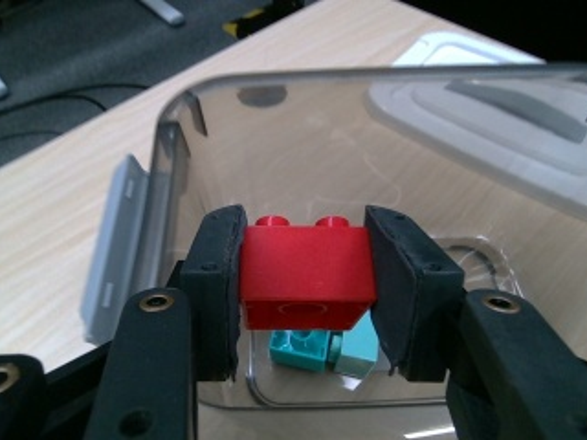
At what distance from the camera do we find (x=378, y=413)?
22.6cm

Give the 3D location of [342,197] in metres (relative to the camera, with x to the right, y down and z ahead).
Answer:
(0.031, -0.015, 0.263)

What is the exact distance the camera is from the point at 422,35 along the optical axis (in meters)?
0.47

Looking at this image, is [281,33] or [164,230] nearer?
[164,230]

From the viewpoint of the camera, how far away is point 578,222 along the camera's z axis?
31.5 centimetres

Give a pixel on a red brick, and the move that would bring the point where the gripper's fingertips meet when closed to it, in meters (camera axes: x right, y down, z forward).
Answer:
[305, 275], offset (0.000, 0.006, -0.017)

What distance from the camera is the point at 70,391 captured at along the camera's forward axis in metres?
0.06

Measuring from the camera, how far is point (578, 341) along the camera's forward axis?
26.0 centimetres

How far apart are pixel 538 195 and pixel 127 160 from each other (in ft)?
0.84

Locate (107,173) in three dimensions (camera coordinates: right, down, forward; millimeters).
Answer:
(-158, -40, 328)

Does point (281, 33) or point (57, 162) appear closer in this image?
point (57, 162)

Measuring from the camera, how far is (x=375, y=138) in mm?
229

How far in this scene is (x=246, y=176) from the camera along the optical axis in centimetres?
23.4

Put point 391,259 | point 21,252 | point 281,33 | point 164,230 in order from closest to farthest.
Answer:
1. point 391,259
2. point 164,230
3. point 21,252
4. point 281,33

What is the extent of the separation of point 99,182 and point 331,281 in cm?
28.6

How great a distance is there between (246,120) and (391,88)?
76mm

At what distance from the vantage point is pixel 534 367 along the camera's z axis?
0.06 meters

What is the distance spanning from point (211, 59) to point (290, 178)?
10.08 inches
